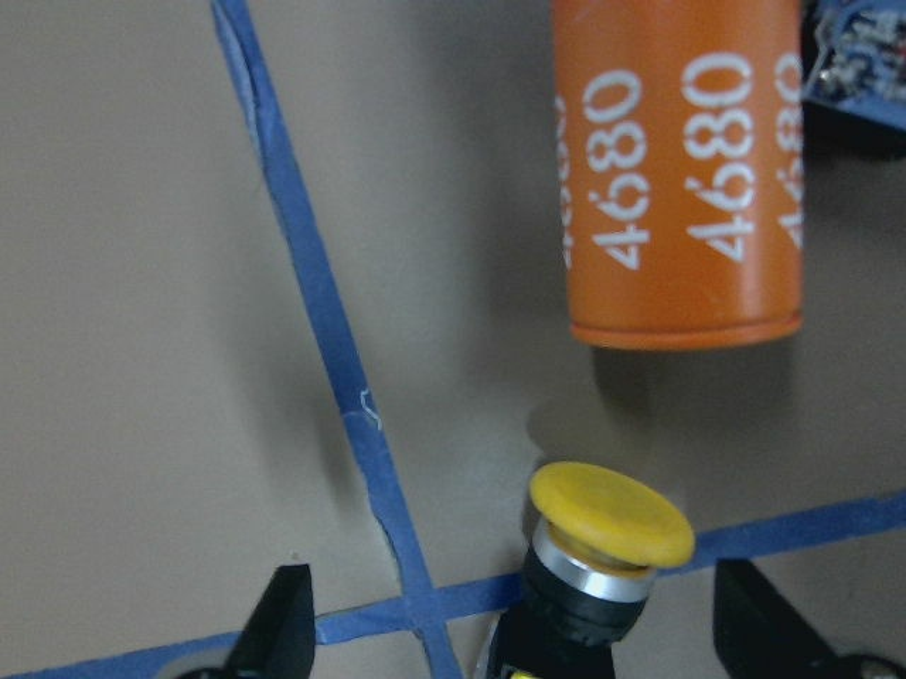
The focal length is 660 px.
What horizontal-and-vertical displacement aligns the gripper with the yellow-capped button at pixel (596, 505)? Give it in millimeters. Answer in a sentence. Correction is 18 mm right and 23 mm up.
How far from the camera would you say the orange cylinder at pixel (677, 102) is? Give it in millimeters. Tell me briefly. 109 mm or so.
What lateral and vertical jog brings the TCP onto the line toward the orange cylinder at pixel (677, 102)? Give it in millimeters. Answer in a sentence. I'd say 24 mm right and 102 mm up.
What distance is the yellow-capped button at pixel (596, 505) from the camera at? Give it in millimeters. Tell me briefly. 145 mm, roughly.
